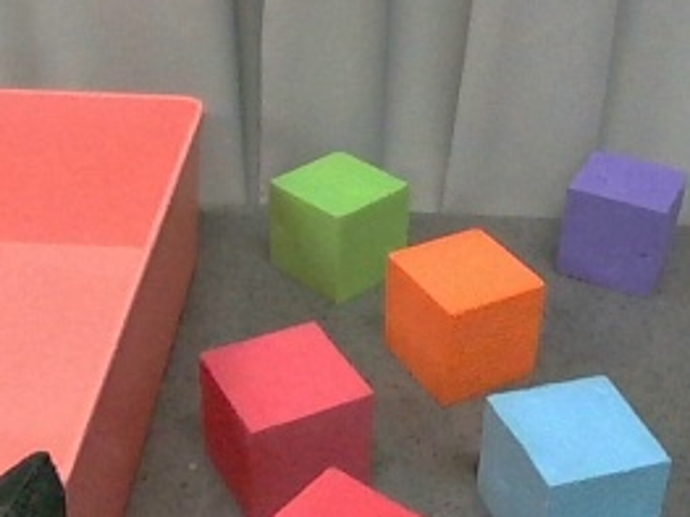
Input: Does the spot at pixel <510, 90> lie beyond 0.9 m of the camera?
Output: No.
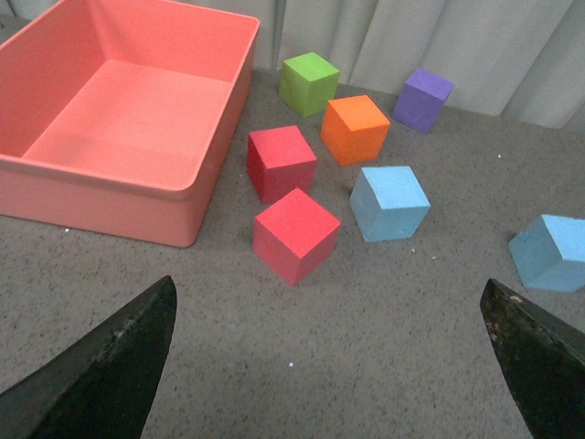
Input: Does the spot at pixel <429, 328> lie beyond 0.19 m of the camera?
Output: Yes.
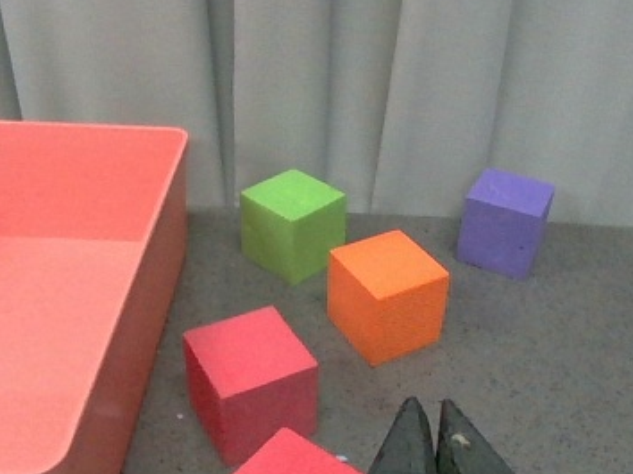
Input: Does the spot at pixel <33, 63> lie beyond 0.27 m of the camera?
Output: Yes.
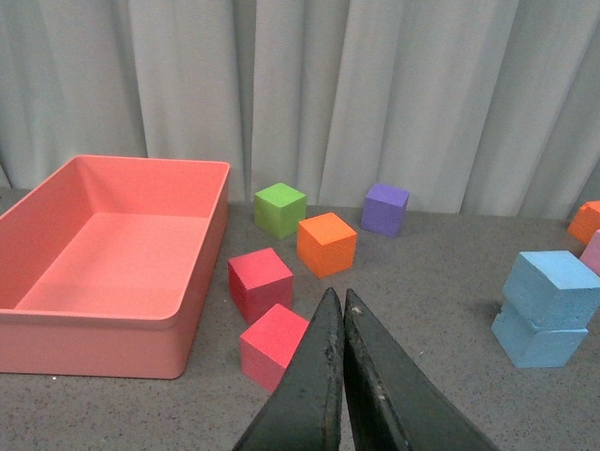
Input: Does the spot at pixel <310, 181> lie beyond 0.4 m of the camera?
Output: Yes.
